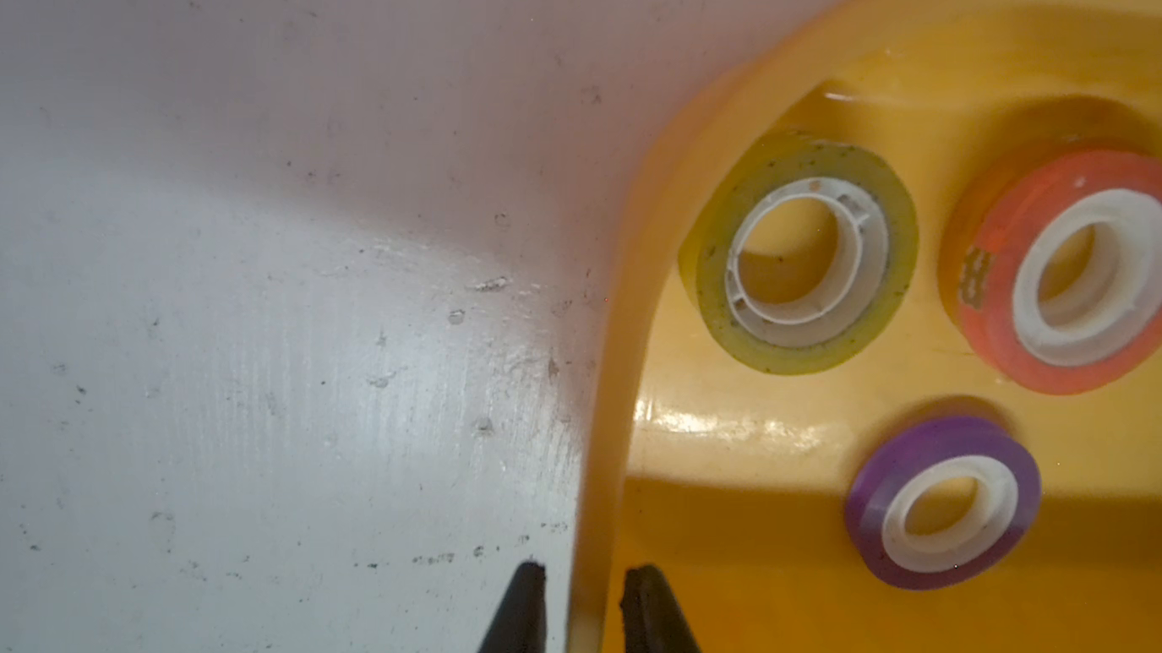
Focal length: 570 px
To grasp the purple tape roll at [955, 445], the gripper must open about 2.1 inches.
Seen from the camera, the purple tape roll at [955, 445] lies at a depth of 6.2 inches.
